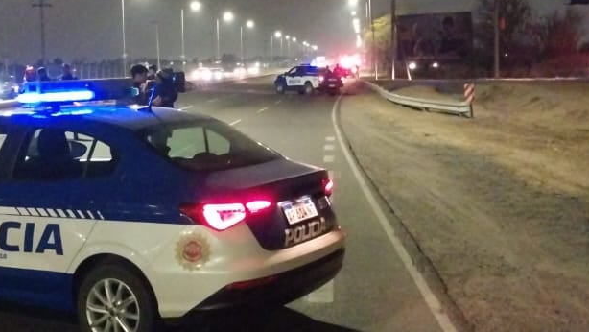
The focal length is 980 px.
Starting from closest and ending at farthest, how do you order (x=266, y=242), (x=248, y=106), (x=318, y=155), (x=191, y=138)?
(x=266, y=242) → (x=191, y=138) → (x=318, y=155) → (x=248, y=106)

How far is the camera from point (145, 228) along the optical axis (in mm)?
6093

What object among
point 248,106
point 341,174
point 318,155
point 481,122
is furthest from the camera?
point 248,106

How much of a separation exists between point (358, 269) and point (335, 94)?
1793 inches

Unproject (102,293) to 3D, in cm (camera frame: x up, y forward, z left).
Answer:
(-82, 636, 125)

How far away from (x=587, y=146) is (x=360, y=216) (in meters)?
13.1

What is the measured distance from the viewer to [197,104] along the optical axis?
41593 millimetres

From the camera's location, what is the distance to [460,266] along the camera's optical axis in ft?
30.5

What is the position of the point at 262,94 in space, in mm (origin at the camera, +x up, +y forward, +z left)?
(3971, 54374, 1789)

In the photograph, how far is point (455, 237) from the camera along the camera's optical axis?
35.7 ft

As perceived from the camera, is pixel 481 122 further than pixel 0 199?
Yes

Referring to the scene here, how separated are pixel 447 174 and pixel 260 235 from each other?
38.1 ft

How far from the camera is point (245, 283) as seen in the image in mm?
5989

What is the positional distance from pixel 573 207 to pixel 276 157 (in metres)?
6.88

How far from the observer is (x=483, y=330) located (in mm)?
7062

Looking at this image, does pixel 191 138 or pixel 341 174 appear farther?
pixel 341 174

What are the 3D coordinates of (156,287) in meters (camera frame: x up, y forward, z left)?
(-0.75, 6.11, 0.85)

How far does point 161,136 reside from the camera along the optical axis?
22.1 ft

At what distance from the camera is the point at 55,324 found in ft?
23.8

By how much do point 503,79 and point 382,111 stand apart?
29.9 meters

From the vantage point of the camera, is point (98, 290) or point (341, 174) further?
point (341, 174)

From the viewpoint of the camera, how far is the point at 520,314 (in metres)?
7.51

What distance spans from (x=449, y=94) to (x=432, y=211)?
39.9 m
